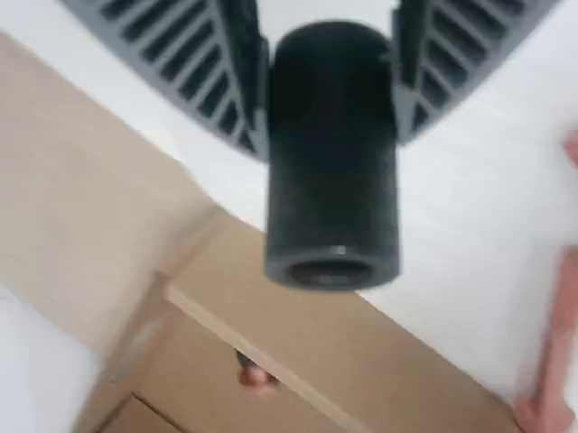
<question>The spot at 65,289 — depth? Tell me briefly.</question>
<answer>About 23.6 centimetres from the camera.</answer>
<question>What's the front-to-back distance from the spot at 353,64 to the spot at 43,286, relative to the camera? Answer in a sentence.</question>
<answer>It's 11.9 centimetres farther away.</answer>
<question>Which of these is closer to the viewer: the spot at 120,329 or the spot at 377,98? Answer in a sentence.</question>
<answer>The spot at 377,98 is closer to the camera.</answer>
